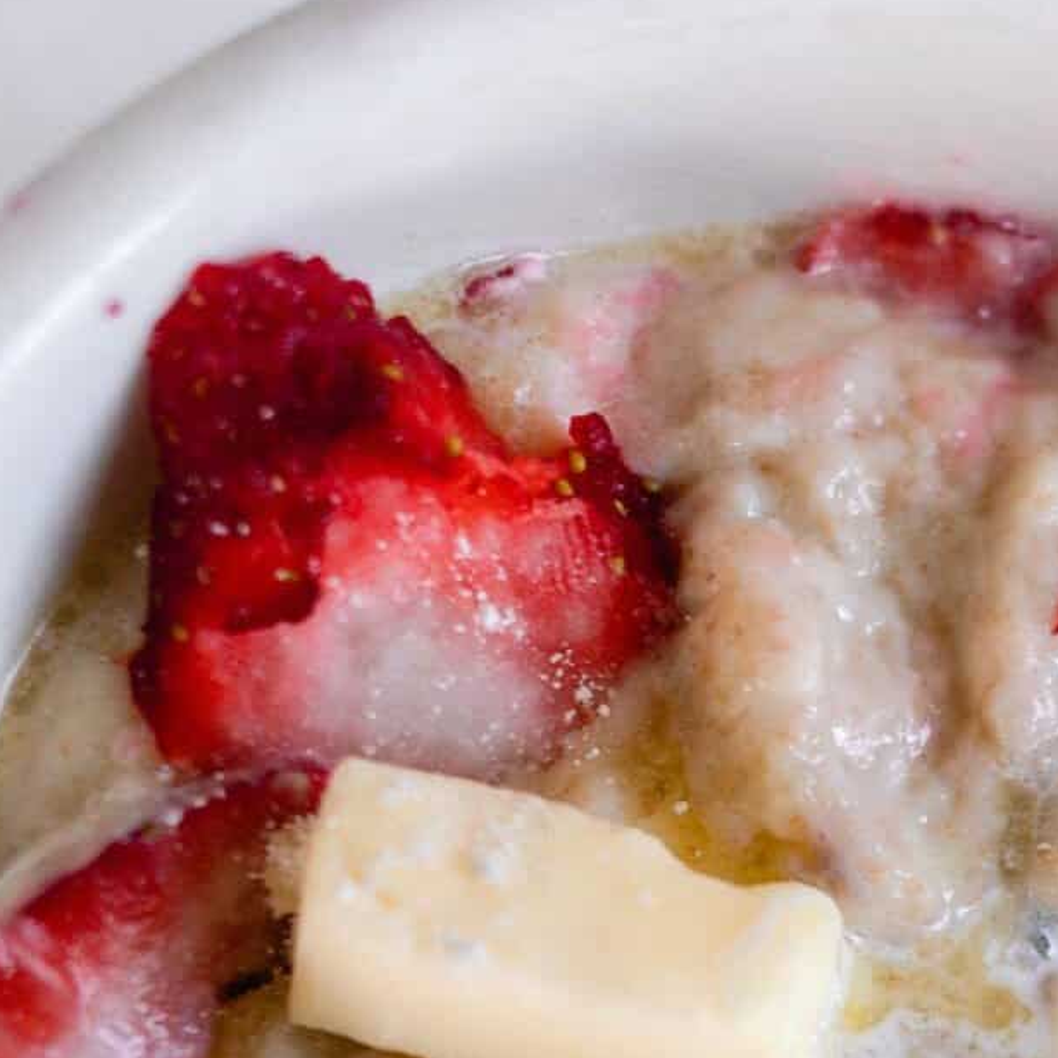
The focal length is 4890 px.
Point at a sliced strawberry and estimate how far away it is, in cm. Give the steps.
Pixel: (373, 545)
Endpoints: (154, 390), (598, 693)
Size in pixels = √((598 - 154)² + (693 - 390)²) = 538 px
Physical size ≈ 3.1 cm
Distance = focal length × physical size / size in pixels = 4890 × 3.1 / 538 = 28.2 cm
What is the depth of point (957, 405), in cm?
29.3
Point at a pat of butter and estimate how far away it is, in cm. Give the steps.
Pixel: (552, 948)
Endpoints: (305, 877), (827, 1019)
Size in pixels = √((827 - 305)² + (1019 - 877)²) = 541 px
Physical size ≈ 3.0 cm
Distance = focal length × physical size / size in pixels = 4890 × 3.0 / 541 = 27.1 cm
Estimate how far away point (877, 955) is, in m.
0.287
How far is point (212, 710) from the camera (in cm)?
28.1
